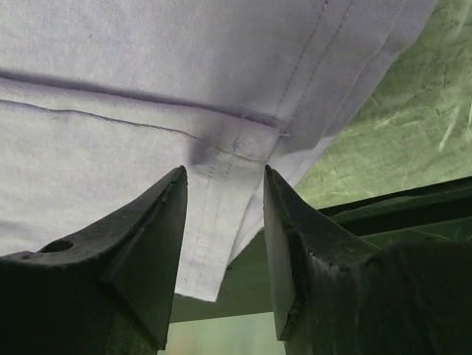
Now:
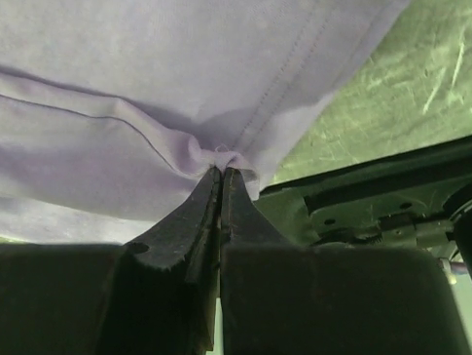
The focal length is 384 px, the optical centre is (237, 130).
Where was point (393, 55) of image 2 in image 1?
[399, 96]
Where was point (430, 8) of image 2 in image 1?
[434, 50]
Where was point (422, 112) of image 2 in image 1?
[438, 149]
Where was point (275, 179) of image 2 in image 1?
hidden
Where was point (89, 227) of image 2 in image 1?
hidden
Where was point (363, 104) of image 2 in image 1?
[371, 143]
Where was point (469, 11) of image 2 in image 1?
out of view
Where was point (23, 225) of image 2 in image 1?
hidden
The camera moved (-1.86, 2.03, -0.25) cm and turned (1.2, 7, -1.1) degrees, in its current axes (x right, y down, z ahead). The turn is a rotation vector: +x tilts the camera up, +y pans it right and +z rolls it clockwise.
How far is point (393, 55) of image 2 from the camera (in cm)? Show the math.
Same point in image 1: (399, 96)
Lens distortion: small
Corrected for the turn = (399, 96) rotated by (-1.2, -7, 1.1) degrees = (347, 108)
Disparity in y = 108 - 55 = 53 px
Pixels from centre = 108 - 130 = -22 px
Depth = (focal length · move down - pixels from centre · move ahead) / disparity = (384 · 2.03 - (-22) · (-0.25)) / 53 = (779.52 - 5.5) / 53 = 774.02 / 53 = 14.6 cm
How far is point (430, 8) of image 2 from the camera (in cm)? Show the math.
Same point in image 1: (434, 50)
Lens distortion: small
Corrected for the turn = (434, 50) rotated by (-1.2, -7, 1.1) degrees = (379, 65)
Disparity in y = 65 - 8 = 57 px
Pixels from centre = 65 - 130 = -65 px
Depth = (focal length · move down - pixels from centre · move ahead) / disparity = (384 · 2.03 - (-65) · (-0.25)) / 57 = (779.52 - 16.25) / 57 = 763.27 / 57 = 13.4 cm
